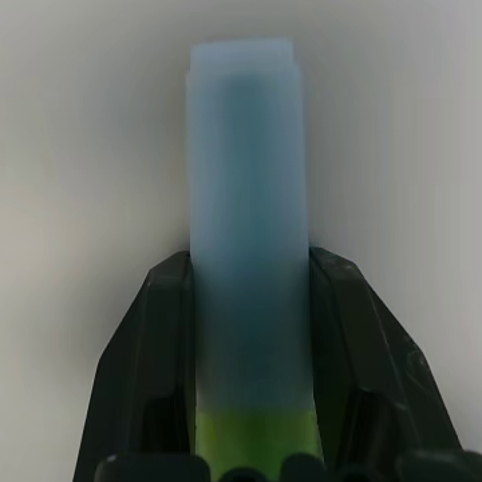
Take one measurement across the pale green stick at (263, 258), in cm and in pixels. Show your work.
Physical size ≈ 2.4 cm
Endpoints: (192, 262), (307, 257)
Apparent size = √((307 - 192)² + (262 - 257)²) = 115 px
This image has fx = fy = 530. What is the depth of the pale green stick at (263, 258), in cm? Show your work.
Depth = focal length · physical size / apparent size = 530 · 2.4 / 115 = 11.1 cm
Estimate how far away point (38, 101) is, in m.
0.13
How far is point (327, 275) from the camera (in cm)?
10.4
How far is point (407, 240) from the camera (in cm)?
12.4
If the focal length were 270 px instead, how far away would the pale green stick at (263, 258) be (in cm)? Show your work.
Depth = focal length · physical size / apparent size = 270 · 2.4 / 115 = 5.6 cm
